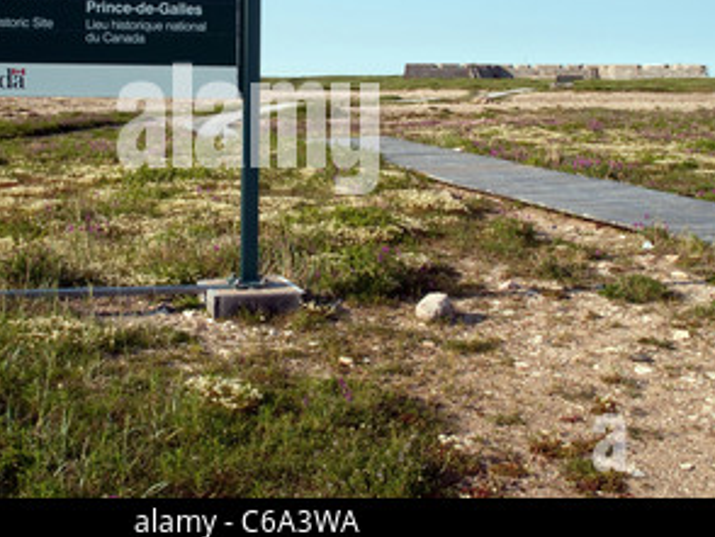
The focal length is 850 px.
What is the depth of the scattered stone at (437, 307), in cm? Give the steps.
Endpoints: (414, 308), (455, 308)
True span ≈ 39.6 cm
Span in pixels = 455 - 414 = 41 px
Distance = focal length · true span / span in pixels = 850 · 39.6 / 41 = 821.0 cm
